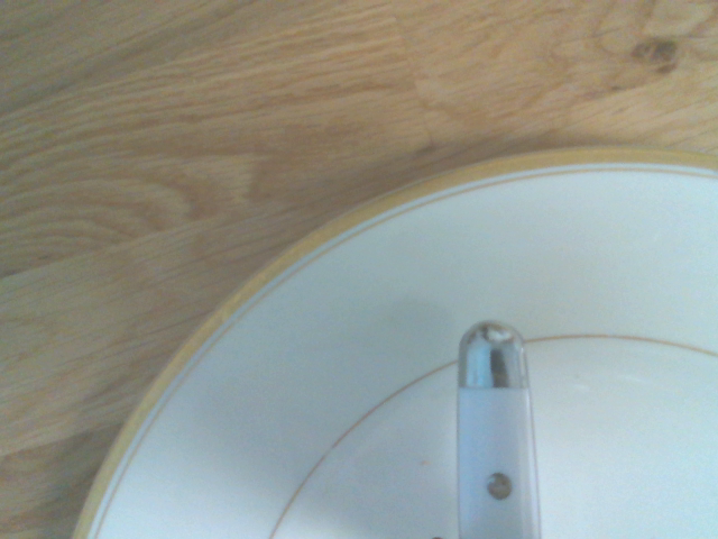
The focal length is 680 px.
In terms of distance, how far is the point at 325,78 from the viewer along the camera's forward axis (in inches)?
7.38

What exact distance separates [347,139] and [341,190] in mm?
14

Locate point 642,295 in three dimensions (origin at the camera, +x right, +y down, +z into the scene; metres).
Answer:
(0.061, 0.007, 0.149)

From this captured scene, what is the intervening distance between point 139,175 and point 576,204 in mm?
118

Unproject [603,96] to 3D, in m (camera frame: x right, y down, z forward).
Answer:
(0.061, -0.042, 0.174)

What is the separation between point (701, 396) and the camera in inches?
5.84

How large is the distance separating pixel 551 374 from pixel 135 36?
0.148 metres

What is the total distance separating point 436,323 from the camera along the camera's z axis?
15.6cm

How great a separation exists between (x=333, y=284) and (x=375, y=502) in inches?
2.01

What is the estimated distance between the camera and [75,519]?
7.36 inches

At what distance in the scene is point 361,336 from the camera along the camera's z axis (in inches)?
6.15

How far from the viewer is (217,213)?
0.614 ft

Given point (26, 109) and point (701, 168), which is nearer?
point (701, 168)

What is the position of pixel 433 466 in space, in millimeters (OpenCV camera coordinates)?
(17, 47, 158)

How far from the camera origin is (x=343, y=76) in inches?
7.36

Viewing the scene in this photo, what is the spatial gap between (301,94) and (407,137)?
0.106 feet

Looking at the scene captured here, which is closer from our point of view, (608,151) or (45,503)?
(608,151)

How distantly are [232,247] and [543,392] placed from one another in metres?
0.089

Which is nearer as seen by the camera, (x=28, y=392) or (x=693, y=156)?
(x=693, y=156)

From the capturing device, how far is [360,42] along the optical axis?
187 mm

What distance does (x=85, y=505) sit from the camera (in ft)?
0.520
